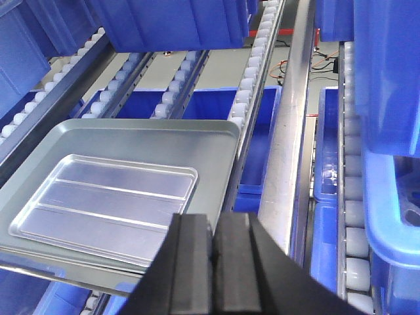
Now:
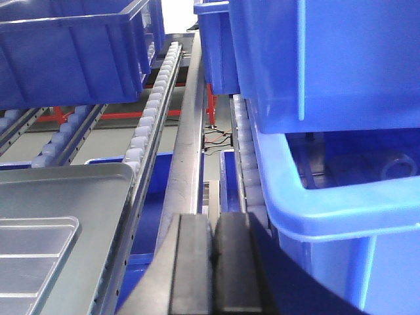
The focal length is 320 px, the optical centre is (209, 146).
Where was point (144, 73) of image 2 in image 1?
[250, 13]
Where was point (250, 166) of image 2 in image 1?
[353, 132]
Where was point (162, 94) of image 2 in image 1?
[267, 38]
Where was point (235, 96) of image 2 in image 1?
[346, 43]
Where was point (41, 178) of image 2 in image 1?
[164, 128]
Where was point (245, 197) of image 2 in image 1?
[343, 165]
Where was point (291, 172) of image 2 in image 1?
[392, 202]
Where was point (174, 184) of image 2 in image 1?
[277, 149]
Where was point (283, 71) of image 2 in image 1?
[402, 107]
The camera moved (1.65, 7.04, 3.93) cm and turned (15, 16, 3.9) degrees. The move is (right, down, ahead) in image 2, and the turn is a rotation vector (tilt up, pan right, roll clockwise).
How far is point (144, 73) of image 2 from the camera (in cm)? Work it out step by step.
Same point in image 1: (250, 13)
Lens distortion: small
With the camera's turn undone = (250, 13) rotated by (-15, -16, -3.9) degrees = (154, 104)
Shift in y = 104 - 73 = 31 px
Pixels from centre = 104 - 146 = -42 px
Depth = (focal length · move down - pixels from centre · move ahead) / shift = (320 · 7.04 - (-42) · 3.93) / 31 = (2252.8 - (-165.06)) / 31 = 2417.86 / 31 = 78.0 cm
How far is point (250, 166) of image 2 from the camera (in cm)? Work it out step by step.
Same point in image 1: (353, 132)
Lens distortion: small
With the camera's turn undone = (353, 132) rotated by (-15, -16, -3.9) degrees = (258, 209)
Shift in y = 209 - 166 = 43 px
Pixels from centre = 209 - 146 = 63 px
Depth = (focal length · move down - pixels from centre · move ahead) / shift = (320 · 7.04 - 63 · 3.93) / 43 = (2252.8 - 247.59) / 43 = 2005.21 / 43 = 46.6 cm
